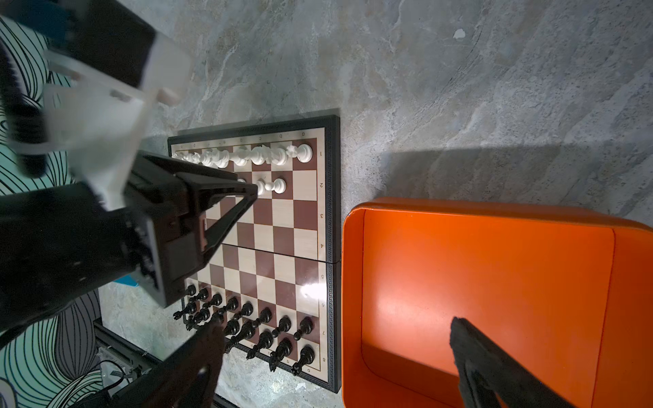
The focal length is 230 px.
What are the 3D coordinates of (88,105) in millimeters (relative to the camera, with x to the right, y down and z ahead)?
(-123, -44, 114)

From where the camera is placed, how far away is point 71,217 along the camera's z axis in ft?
0.363

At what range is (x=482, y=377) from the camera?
0.263ft

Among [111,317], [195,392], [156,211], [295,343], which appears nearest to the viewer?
[195,392]

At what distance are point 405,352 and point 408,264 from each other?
0.087 meters

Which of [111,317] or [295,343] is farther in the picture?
[111,317]

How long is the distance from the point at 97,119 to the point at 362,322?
260 mm

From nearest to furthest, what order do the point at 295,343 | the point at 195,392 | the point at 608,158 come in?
the point at 195,392 → the point at 608,158 → the point at 295,343

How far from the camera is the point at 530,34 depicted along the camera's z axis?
17.1cm

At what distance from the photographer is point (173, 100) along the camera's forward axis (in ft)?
0.427

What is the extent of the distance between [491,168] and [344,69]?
0.538 feet

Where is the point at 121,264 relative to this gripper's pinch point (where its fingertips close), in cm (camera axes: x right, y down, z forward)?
(-11.8, -1.8, 3.4)

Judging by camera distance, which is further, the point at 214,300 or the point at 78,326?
the point at 78,326

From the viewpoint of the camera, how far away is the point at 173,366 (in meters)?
0.067

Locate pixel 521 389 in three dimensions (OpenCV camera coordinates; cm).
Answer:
(5.2, 5.0, 6.5)

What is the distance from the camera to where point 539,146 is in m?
0.175

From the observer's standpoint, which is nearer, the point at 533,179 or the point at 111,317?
the point at 533,179

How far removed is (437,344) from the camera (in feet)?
0.718

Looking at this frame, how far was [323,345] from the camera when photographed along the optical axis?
26.3 centimetres

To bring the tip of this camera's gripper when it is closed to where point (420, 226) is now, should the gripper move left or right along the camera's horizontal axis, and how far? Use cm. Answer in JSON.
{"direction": "right", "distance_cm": 8.0}

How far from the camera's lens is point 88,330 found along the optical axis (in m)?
0.602

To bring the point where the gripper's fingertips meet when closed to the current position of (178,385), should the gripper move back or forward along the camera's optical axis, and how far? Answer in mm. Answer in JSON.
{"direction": "back", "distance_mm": 31}

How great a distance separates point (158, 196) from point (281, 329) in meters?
0.211

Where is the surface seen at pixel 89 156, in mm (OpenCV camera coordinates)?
(-128, -21, 119)

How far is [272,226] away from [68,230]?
179mm

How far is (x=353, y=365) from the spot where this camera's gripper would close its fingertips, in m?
0.168

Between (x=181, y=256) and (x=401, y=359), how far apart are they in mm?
224
